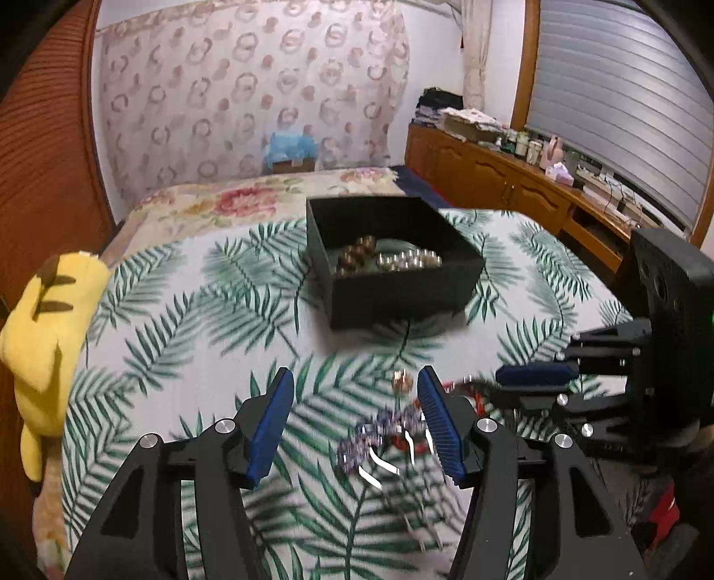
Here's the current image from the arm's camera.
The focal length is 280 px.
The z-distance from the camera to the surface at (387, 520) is 12 cm.
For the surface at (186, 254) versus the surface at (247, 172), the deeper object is the surface at (247, 172).
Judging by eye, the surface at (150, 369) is 17 cm from the camera.
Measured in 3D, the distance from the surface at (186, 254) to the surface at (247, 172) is 187 cm.
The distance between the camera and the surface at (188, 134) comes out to 138 cm.
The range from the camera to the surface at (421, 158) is 194 cm.
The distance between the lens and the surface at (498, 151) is 136 cm.
